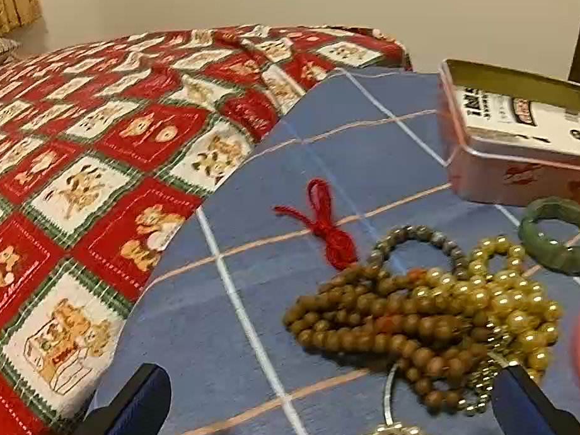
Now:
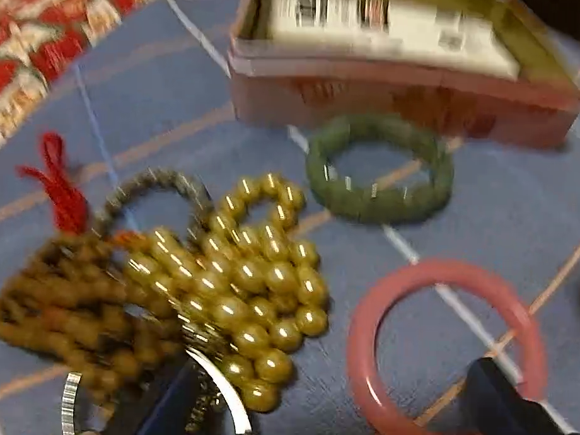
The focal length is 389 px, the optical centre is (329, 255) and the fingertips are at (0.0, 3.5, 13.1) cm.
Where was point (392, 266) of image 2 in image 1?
out of view
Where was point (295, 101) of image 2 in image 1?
[502, 181]
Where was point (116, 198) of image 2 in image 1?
[386, 243]
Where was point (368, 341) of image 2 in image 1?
out of view
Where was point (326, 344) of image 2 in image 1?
[556, 349]
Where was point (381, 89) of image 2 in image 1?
[564, 176]
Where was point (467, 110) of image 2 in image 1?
out of view
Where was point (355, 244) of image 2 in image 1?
[558, 285]
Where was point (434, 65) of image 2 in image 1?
out of view
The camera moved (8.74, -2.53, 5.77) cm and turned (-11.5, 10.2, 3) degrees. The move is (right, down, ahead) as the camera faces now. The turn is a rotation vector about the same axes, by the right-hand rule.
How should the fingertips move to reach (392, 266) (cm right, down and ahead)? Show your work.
Match in image 1: out of view, so can't triangulate
Depth by eye ~ 15.6 cm
Right of the camera = (x - centre x) * depth / focal length = (392 - 329) * 15.6 / 389 = 2.5 cm
Down from the camera = (y - centre y) * depth / focal length = (266 - 255) * 15.6 / 389 = 0.4 cm
From the fingertips = (right, down, depth) - fingertips = (2.5, 0.4, 15.6) - (0.0, 3.5, 13.1) = (2.5, -3.1, 2.5) cm
Between the fingers? no
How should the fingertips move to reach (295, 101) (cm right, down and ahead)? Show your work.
Match in image 1: (502, 181)
Lens distortion: too large to triangulate
Depth by eye ~ 17.9 cm
Right of the camera ~ -1.6 cm
Down from the camera ~ -7.5 cm
From the fingertips = (right, down, depth) - fingertips = (-1.6, -7.5, 17.9) - (0.0, 3.5, 13.1) = (-1.6, -11.0, 4.8) cm
Between the fingers? no
